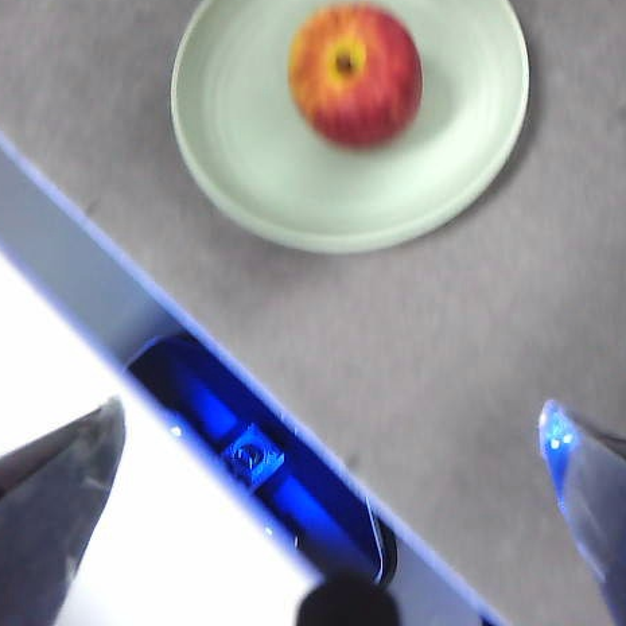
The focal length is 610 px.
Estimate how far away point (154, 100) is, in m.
0.376
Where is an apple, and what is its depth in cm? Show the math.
Location: (356, 73)
Edge pixels: (288, 75), (422, 75)
Apparent size = 422 - 288 = 134 px
Actual size ≈ 6.8 cm
Depth = focal length · actual size / apparent size = 610 · 6.8 / 134 = 31.0 cm
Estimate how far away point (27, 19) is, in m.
0.394
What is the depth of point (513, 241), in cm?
33.8
